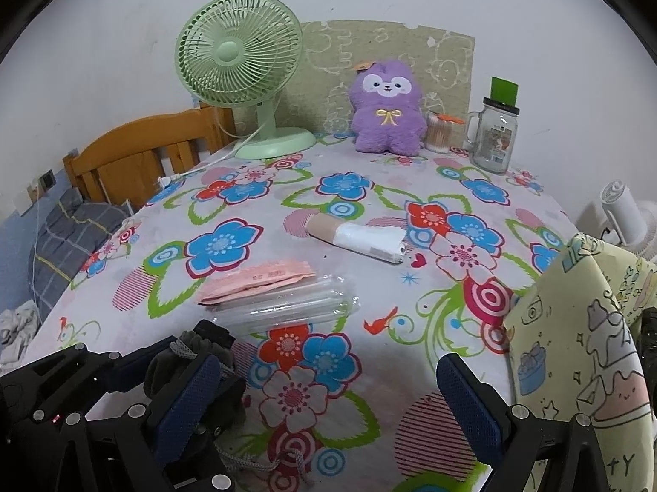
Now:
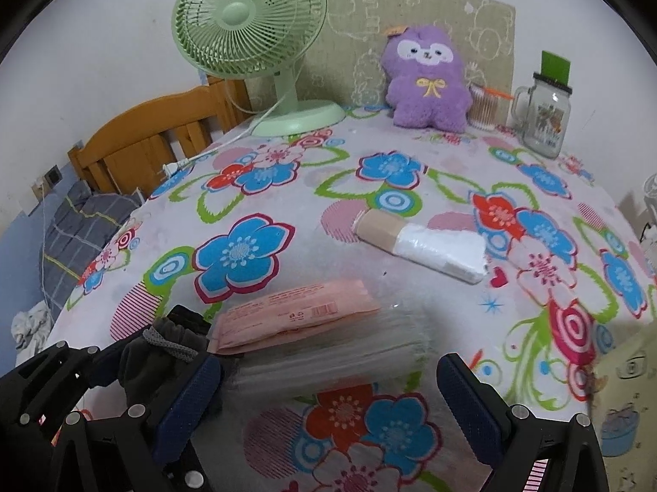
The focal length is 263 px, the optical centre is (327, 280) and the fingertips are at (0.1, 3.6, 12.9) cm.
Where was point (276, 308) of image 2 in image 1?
[244, 274]
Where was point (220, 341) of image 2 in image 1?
[203, 294]
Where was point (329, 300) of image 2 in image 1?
[280, 268]
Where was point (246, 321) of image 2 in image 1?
[222, 283]
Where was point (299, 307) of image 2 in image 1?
[260, 272]
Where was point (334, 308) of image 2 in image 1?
[283, 272]
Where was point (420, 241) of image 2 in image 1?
[352, 233]
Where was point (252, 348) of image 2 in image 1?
[225, 299]
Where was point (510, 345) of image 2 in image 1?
[422, 305]
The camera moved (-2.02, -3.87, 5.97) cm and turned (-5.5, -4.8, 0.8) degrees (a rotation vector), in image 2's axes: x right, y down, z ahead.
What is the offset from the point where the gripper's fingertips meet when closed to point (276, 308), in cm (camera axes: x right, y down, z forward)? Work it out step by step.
In image 1: (244, 274)
Lens distortion: small
With the camera's turn undone = (244, 274) rotated by (5.5, 4.8, -0.8) degrees = (267, 250)
Shift in y = 250 - 308 = -58 px
Pixels from centre = 250 - 280 = -30 px
Depth = (focal length × move down - pixels from centre × move ahead) / shift = (263 × (-3.87) - (-30) × 5.97) / (-58) = (-1017.81 - (-179.1)) / (-58) = -838.71 / (-58) = 14.5 cm
Right of the camera = (x - centre x) × depth / focal length = (276 - 327) × 14.5 / 263 = -2.8 cm
Down from the camera = (y - centre y) × depth / focal length = (308 - 280) × 14.5 / 263 = 1.5 cm
From the fingertips = (right, down, depth) - fingertips = (-2.8, 1.5, 14.5) - (0.1, 3.6, 12.9) = (-2.9, -2.1, 1.6) cm
Between the fingers? no
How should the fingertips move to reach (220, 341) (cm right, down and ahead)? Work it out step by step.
In image 1: (203, 294)
Lens distortion: small
With the camera's turn undone = (203, 294) rotated by (5.5, 4.8, -0.8) degrees = (229, 270)
Shift in y = 270 - 341 = -71 px
Pixels from centre = 270 - 280 = -10 px
Depth = (focal length × move down - pixels from centre × move ahead) / shift = (263 × (-3.87) - (-10) × 5.97) / (-71) = (-1017.81 - (-59.7)) / (-71) = -958.11 / (-71) = 13.5 cm
Right of the camera ≈ -6.0 cm
Down from the camera ≈ 3.4 cm
From the fingertips = (right, down, depth) - fingertips = (-6.0, 3.4, 13.5) - (0.1, 3.6, 12.9) = (-6.1, -0.2, 0.6) cm
Between the fingers? no
